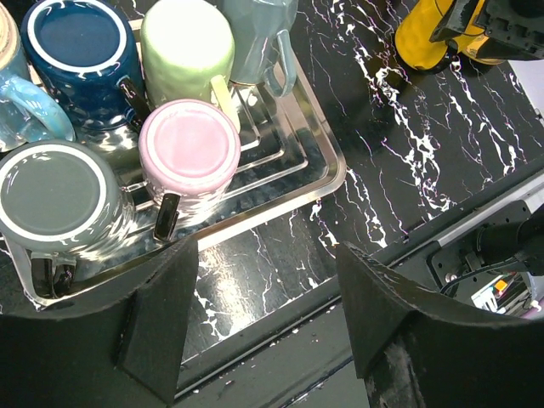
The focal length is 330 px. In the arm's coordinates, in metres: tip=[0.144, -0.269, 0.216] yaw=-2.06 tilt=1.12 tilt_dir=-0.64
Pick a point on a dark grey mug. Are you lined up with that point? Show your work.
Dark grey mug: pixel (261, 23)
Going straight down, the gripper lands at: (210, 269)
Offset right in the image ~ 0.022 m
Offset up in the image ~ 0.222 m
Image right, in the arm's axes = (cos(yaw), sin(yaw)) = (cos(-2.06), sin(-2.06)) = (-0.470, -0.883)
Image up, in the arm's axes = (-sin(yaw), cos(yaw)) = (0.883, -0.470)
Move = offset right * image right + offset up * image up = 0.022 * (-0.470, -0.883) + 0.222 * (0.883, -0.470) = (0.186, -0.124) m
Goal = tip + move = (0.144, -0.269) + (0.186, -0.124) = (0.330, -0.393) m
Distance to move = sqrt(0.186**2 + (-0.124)**2) = 0.224 m
Lined up (within 0.02 m)? 0.224 >= 0.02, so no
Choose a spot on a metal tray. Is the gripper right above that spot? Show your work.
Metal tray: pixel (291, 161)
Going straight down, the gripper lands at: (210, 269)
Offset right in the image ~ 0.087 m
Offset up in the image ~ 0.127 m
Image right, in the arm's axes = (cos(yaw), sin(yaw)) = (cos(-2.06), sin(-2.06)) = (-0.470, -0.883)
Image up, in the arm's axes = (-sin(yaw), cos(yaw)) = (0.883, -0.470)
Move = offset right * image right + offset up * image up = 0.087 * (-0.470, -0.883) + 0.127 * (0.883, -0.470) = (0.071, -0.137) m
Goal = tip + move = (0.144, -0.269) + (0.071, -0.137) = (0.215, -0.406) m
Distance to move = sqrt(0.071**2 + (-0.137)**2) = 0.154 m
Lined up (within 0.02 m)? 0.154 >= 0.02, so no
